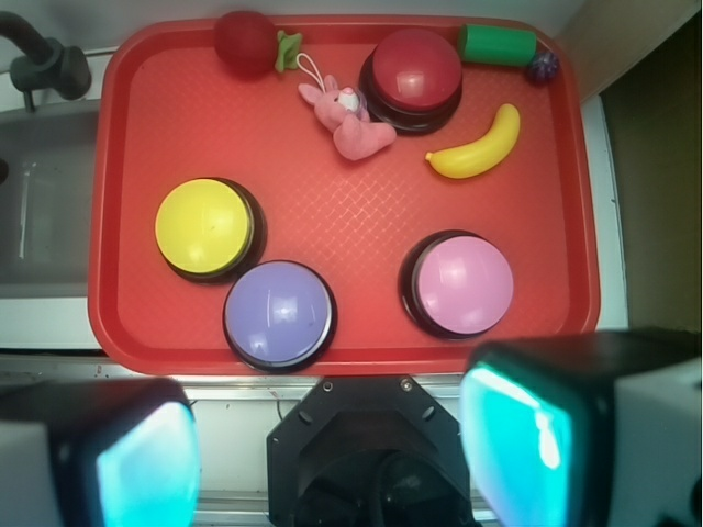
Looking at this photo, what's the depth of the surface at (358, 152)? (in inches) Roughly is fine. 11 inches
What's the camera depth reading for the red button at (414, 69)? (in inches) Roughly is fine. 11 inches
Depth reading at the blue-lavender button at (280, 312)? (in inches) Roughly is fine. 10 inches
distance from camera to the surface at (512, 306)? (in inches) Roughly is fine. 12 inches
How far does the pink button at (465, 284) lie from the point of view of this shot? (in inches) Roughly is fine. 10 inches
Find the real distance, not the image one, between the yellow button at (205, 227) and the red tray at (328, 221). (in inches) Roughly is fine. 4 inches
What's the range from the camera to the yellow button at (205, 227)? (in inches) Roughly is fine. 10 inches
